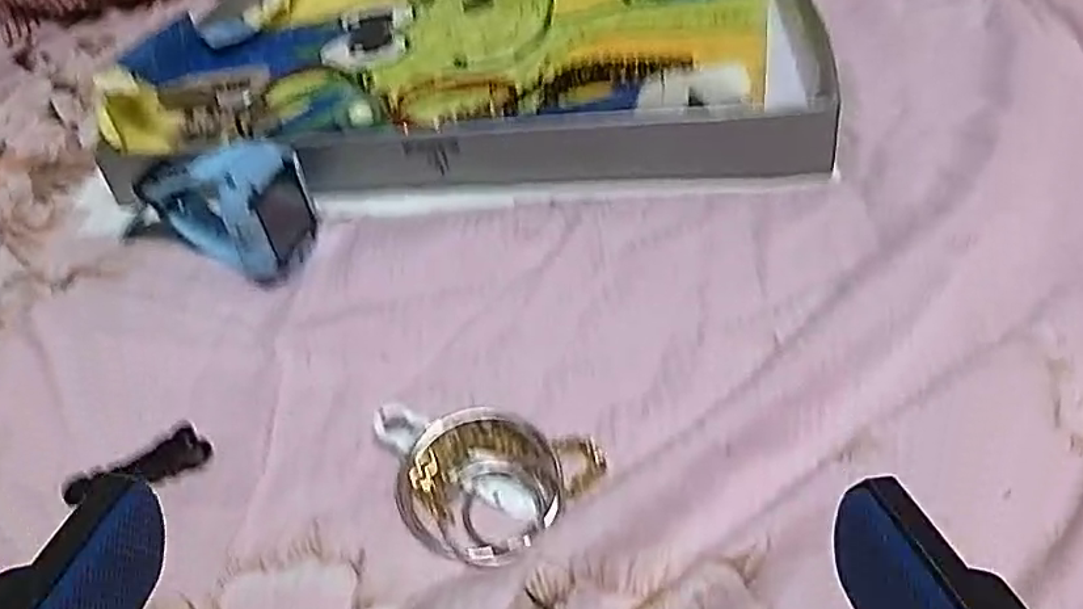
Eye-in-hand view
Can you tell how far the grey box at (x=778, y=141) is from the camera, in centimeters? Depth: 29.6cm.
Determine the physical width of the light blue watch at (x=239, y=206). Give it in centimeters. Around 5.9cm across.
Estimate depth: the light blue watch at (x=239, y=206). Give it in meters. Approximately 0.294m.
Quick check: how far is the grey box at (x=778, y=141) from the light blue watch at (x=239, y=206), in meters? Close to 0.207m.
